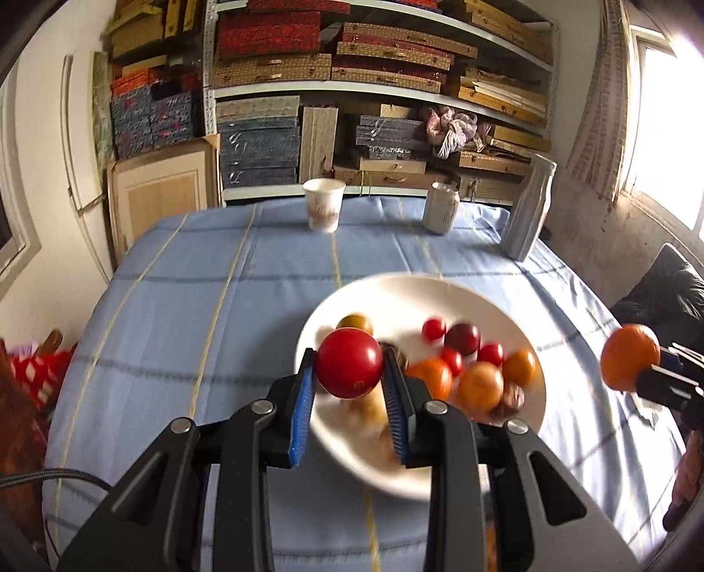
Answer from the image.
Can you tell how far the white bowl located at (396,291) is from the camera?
32.5 centimeters
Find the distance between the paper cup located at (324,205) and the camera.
44.1 centimeters
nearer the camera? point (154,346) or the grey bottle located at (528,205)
point (154,346)
